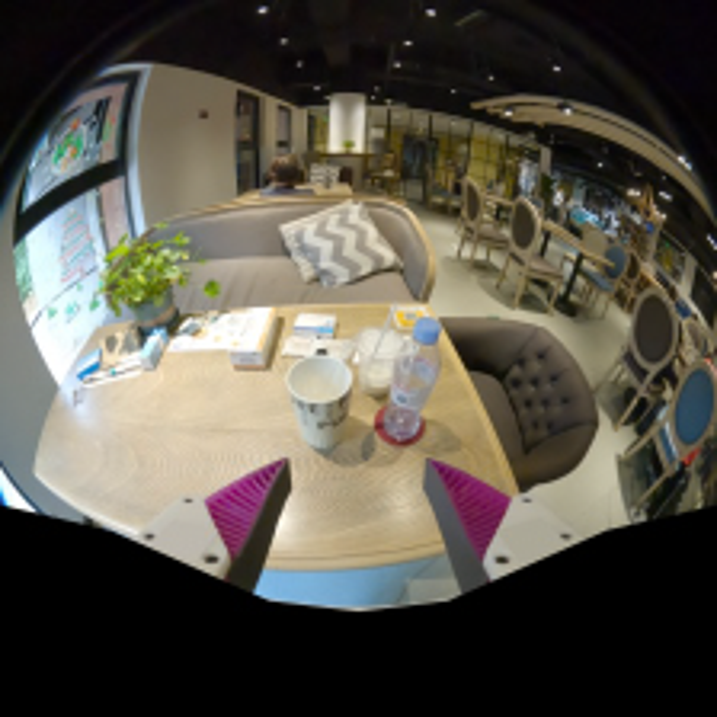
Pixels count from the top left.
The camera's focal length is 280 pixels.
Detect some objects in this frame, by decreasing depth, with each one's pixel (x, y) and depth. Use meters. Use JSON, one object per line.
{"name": "wooden chair", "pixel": [436, 196], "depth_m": 5.097}
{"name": "wooden chair", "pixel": [385, 171], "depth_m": 4.256}
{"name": "chevron pillow", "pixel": [318, 171], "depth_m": 3.162}
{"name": "wooden chair", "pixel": [478, 225], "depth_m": 2.439}
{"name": "wooden chair", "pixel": [526, 222], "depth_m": 1.810}
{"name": "gray sofa", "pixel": [241, 244], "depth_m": 1.427}
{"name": "chevron pillow", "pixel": [289, 232], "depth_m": 1.350}
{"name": "chevron pillow", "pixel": [344, 248], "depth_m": 1.259}
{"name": "brown tufted armchair", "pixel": [542, 408], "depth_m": 0.729}
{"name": "green potted plant", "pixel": [139, 276], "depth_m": 0.485}
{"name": "white paper cup", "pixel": [318, 385], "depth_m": 0.419}
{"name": "clear plastic bottle", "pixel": [417, 369], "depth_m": 0.330}

